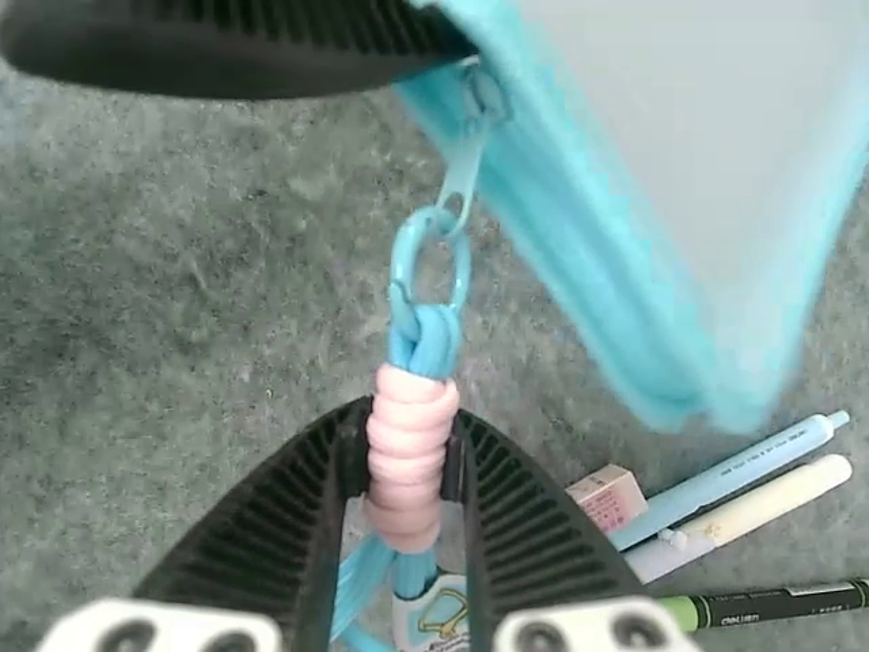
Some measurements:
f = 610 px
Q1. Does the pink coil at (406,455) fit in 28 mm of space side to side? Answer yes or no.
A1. Yes.

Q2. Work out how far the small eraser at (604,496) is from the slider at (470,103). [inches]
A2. Approximately 5.6 in.

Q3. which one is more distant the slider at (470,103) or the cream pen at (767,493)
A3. The cream pen.

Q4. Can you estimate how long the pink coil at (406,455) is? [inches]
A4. Approximately 1.4 in.

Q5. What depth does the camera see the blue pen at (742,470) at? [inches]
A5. Approximately 9.1 in.

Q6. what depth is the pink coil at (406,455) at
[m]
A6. Approximately 0.119 m.

